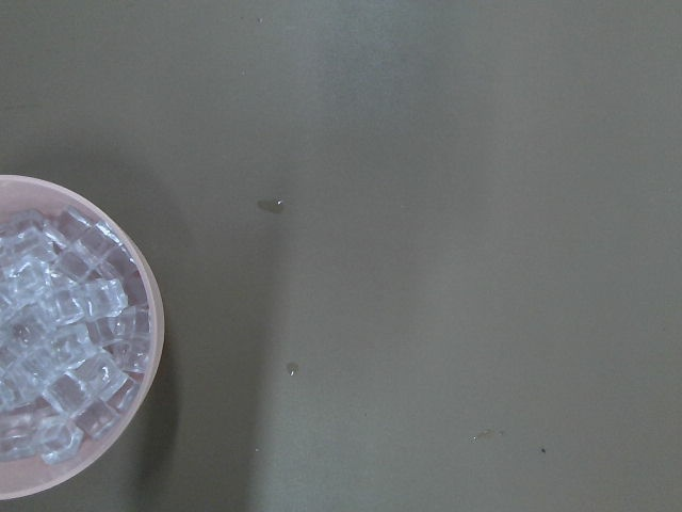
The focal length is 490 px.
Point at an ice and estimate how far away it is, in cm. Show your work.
Pixel: (58, 436)
Opposite edges: (35, 440), (81, 440)
Span in the image = 81 - 35 = 46 px
True span ≈ 3.2 cm
Depth = focal length × true span / span in the image = 490 × 3.2 / 46 = 34.1 cm
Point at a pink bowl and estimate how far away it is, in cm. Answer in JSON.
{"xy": [25, 477], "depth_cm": 31.1}
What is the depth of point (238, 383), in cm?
39.7
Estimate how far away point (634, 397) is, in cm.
40.1
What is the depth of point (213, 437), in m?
0.393
